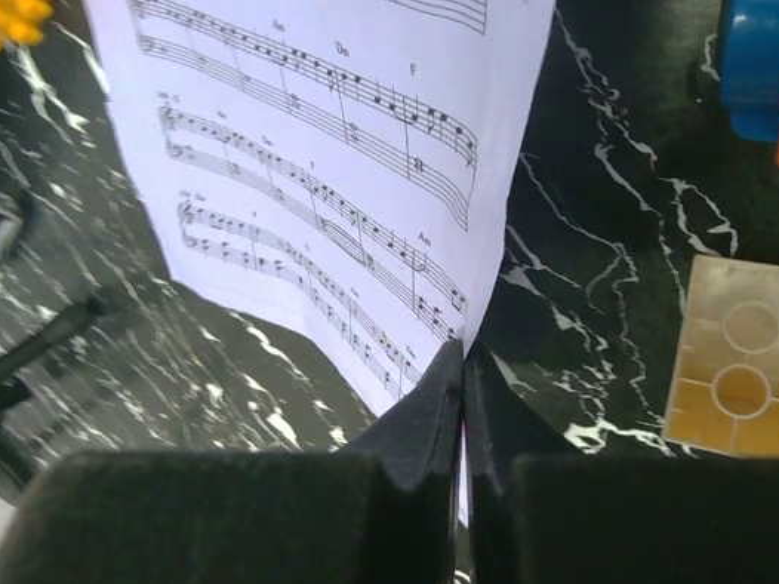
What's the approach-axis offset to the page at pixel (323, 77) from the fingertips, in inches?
Still 3 in.
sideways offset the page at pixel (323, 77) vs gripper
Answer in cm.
Approximately 4 cm left.
